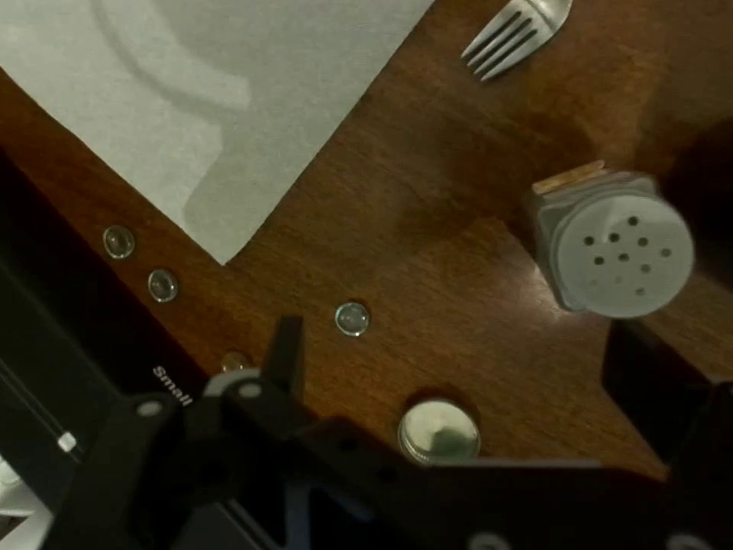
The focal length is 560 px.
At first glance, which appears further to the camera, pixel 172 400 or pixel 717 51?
pixel 717 51

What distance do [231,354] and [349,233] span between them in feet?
0.328

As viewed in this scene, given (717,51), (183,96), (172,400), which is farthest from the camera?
(183,96)

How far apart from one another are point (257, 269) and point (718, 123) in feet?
0.761

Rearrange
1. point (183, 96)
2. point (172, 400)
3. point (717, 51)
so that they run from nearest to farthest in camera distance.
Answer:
point (172, 400) < point (717, 51) < point (183, 96)

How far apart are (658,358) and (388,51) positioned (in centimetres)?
19.8

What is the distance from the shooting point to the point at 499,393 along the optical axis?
29.7cm

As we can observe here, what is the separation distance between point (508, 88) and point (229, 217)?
15.7 cm

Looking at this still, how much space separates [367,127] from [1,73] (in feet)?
0.712

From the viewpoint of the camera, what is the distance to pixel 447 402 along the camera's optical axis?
0.298 metres

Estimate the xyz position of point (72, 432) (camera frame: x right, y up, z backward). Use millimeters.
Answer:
(-145, -78, -272)

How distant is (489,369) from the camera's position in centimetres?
29.6

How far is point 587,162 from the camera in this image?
268 millimetres

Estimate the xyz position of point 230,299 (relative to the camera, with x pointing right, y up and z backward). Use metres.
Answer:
(-0.077, -0.014, -0.315)

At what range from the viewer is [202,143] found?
299 millimetres

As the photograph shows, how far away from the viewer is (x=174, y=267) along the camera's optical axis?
31.7 cm

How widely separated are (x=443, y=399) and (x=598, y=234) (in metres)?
0.155

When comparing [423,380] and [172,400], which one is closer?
[172,400]

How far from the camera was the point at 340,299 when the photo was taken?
11.95 inches

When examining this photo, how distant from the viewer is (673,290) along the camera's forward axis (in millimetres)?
171

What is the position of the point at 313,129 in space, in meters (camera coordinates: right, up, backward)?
(-0.027, 0.075, -0.288)

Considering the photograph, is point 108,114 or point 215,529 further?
point 108,114

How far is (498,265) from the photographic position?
11.23 inches
